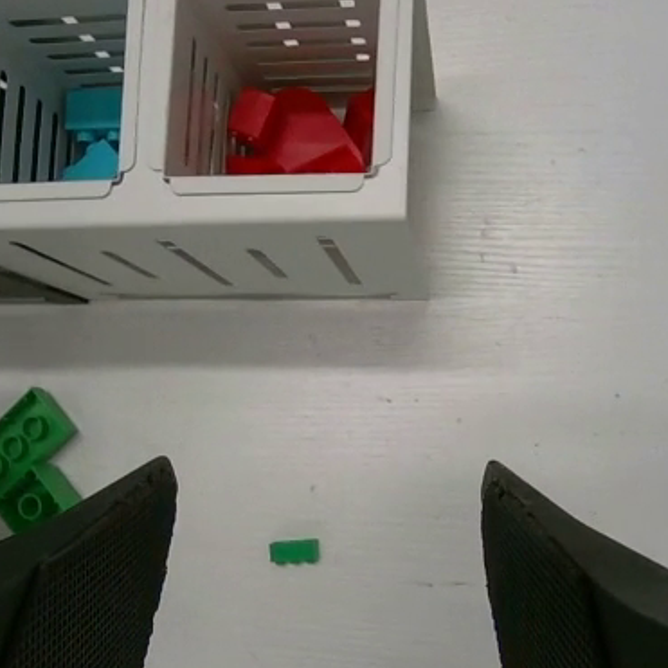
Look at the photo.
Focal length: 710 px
Out of the small green brick seen at [292, 551] and the long green plastic brick seen at [33, 429], the one positioned closer to the gripper's fingertips is the small green brick.
Looking at the image, the small green brick seen at [292, 551] is positioned relative to the white bin seen at [188, 33] in this vertical direction: down.
To avoid the white bin seen at [188, 33], the gripper should sidestep right.
the depth move for the long green plastic brick seen at [33, 429] to reach the white bin seen at [188, 33], relative to the camera, is closer
